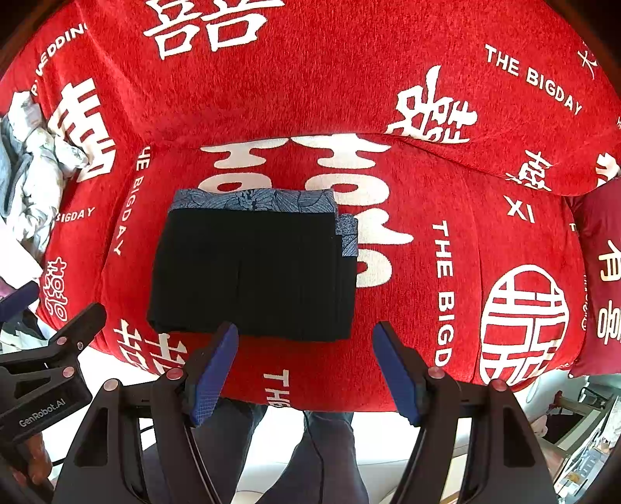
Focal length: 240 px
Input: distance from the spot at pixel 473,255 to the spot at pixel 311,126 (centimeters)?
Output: My estimate is 36.2 cm.
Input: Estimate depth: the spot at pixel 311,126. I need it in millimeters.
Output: Estimated at 345 mm.
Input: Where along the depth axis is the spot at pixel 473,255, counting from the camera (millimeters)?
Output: Maybe 352 mm.
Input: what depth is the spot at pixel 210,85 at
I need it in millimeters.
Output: Roughly 286 mm from the viewpoint.
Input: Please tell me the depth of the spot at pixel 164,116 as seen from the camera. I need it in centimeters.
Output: Roughly 34.1 cm.
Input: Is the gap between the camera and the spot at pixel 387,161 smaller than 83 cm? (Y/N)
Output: Y
